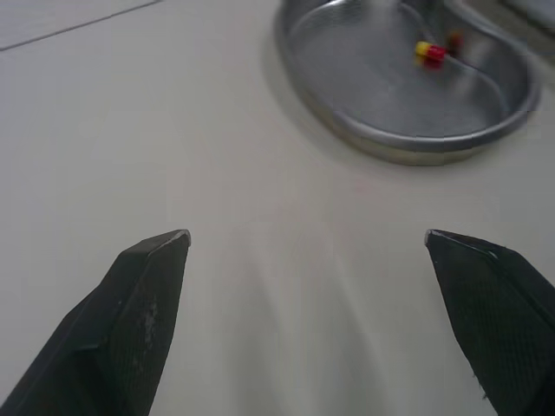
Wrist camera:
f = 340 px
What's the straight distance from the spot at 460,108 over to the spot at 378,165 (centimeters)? 5.7cm
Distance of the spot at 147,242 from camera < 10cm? Yes
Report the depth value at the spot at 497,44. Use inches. 7.7in
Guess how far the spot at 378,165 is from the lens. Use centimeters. 17.6cm
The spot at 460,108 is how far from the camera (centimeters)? 18.4cm
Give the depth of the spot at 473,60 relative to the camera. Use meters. 0.204m
